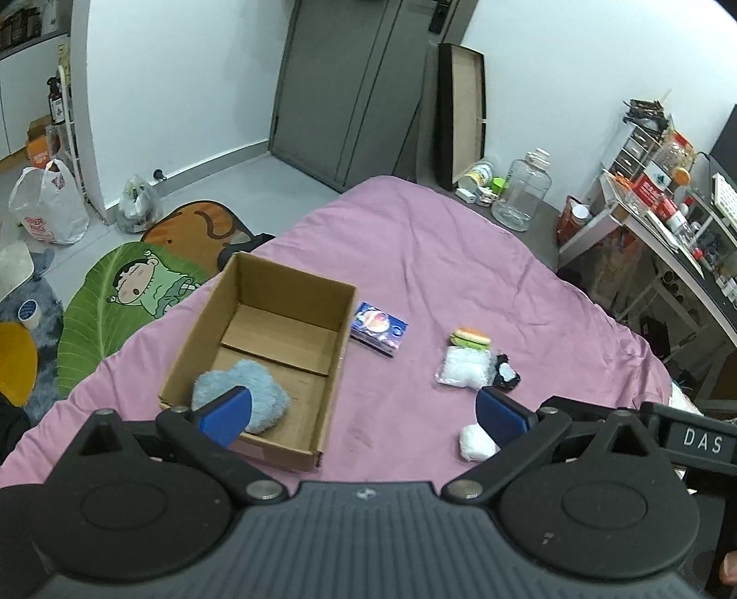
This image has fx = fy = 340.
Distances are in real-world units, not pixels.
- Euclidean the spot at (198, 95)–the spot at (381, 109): 745 millimeters.
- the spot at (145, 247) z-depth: 1025 millimeters.
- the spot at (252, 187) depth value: 1415 millimeters.
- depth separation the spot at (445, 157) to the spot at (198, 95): 208 millimeters.
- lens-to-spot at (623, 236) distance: 831 millimeters.
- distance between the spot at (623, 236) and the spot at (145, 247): 1601 millimeters.
